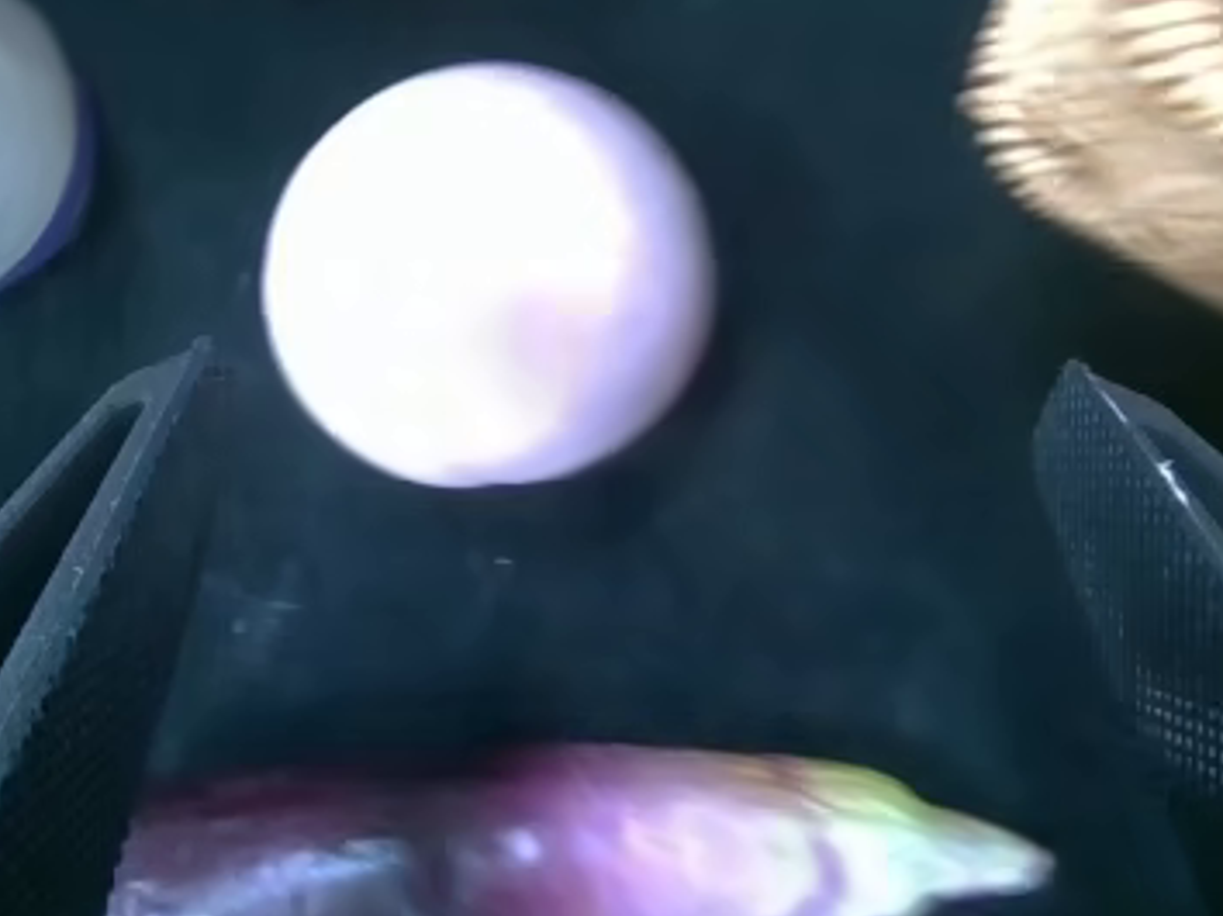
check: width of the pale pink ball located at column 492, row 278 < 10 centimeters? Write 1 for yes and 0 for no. 1
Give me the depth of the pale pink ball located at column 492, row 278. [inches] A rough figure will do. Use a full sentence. From the viewpoint of this photo, the pale pink ball located at column 492, row 278 is 6 inches away.
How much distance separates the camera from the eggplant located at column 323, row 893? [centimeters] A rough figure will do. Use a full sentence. The camera is separated from the eggplant located at column 323, row 893 by 18 centimeters.
